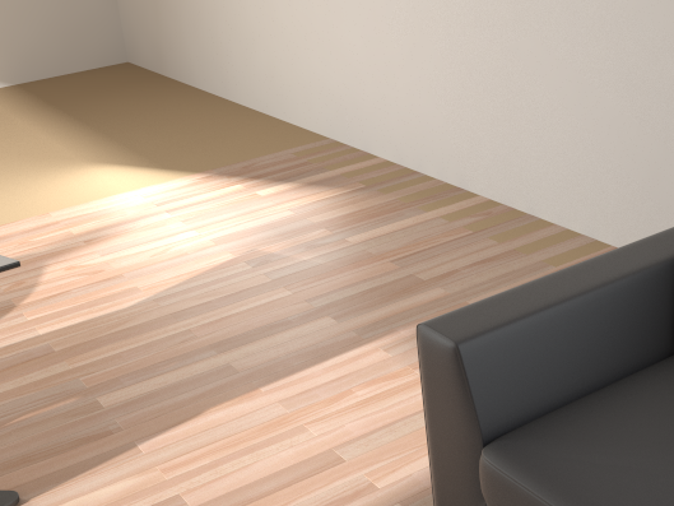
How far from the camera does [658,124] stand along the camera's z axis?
12.6 ft

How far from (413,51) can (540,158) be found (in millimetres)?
947

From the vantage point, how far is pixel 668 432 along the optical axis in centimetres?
214

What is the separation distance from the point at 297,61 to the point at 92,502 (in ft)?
11.7

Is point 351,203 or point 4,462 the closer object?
point 4,462

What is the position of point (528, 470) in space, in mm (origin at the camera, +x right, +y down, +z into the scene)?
(360, 407, 2113)

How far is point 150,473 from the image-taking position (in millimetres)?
3175

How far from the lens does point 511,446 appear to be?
2188mm

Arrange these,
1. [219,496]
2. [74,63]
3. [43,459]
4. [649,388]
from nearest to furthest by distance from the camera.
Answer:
[649,388] → [219,496] → [43,459] → [74,63]

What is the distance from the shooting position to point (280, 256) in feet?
14.9

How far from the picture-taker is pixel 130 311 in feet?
13.9

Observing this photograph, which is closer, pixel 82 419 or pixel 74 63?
pixel 82 419

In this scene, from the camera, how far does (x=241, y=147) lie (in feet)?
20.1

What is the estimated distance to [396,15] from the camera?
5127mm

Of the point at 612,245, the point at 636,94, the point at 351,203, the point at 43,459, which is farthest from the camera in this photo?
the point at 351,203

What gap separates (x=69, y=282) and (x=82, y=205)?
0.98 metres

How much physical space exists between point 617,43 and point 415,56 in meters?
1.37

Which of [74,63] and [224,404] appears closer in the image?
[224,404]

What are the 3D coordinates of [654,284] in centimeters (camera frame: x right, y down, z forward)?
(70, 7, 245)

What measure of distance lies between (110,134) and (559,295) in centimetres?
474

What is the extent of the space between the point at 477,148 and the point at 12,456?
238 cm

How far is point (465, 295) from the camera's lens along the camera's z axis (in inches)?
157

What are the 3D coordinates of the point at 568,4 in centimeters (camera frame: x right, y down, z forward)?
(86, -92, 405)
